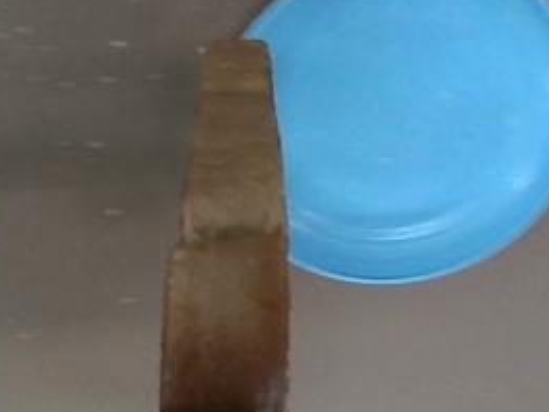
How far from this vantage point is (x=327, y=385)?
1.813 feet

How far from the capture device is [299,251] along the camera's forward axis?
0.47 metres

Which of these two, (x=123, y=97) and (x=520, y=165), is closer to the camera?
(x=123, y=97)

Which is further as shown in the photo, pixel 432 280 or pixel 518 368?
pixel 518 368

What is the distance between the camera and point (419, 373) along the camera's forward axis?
1.815ft

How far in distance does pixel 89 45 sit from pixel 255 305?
0.33 meters

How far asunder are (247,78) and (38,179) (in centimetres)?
31.0

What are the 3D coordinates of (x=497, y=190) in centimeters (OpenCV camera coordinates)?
(12.9, -1.0, 47.2)

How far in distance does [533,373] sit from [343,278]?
17.3 cm

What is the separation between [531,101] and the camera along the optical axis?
17.39 inches

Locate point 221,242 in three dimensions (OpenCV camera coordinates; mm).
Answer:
(-8, 5, 121)

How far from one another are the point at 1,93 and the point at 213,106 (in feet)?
0.99

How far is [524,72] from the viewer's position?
43.2 centimetres

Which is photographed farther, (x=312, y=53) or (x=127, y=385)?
(x=127, y=385)

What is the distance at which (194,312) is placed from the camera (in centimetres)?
11.7

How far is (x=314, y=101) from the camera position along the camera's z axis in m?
0.43

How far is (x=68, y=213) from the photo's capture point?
0.47 meters

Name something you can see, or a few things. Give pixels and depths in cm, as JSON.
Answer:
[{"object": "bread slice", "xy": [230, 280], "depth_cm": 11.8}]
